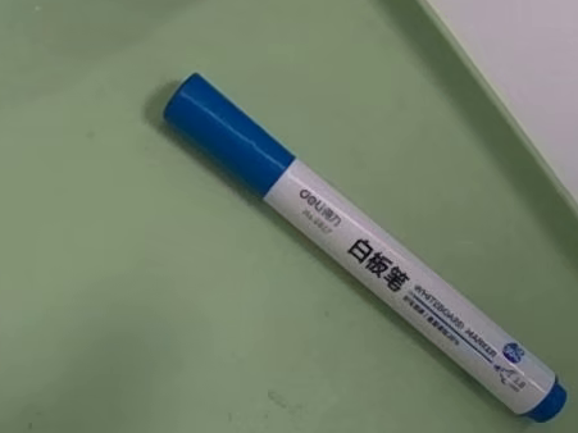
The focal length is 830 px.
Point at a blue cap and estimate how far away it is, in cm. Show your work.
Pixel: (212, 123)
Endpoints: (174, 91), (279, 178)
Size in the image = sqrt((279 - 174)^2 + (178 - 91)^2) = 136 px
Physical size: about 3.8 cm
Distance from the camera = focal length * physical size / size in the image = 830 * 3.8 / 136 = 23.2 cm
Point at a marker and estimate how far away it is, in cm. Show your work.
Pixel: (514, 375)
Endpoints: (176, 92), (558, 412)
Size in the image = sqrt((558 - 176)^2 + (412 - 92)^2) = 498 px
Physical size: about 14.4 cm
Distance from the camera = focal length * physical size / size in the image = 830 * 14.4 / 498 = 24.0 cm
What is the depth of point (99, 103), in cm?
24.6
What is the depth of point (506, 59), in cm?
26.9
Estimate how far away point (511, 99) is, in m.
0.268
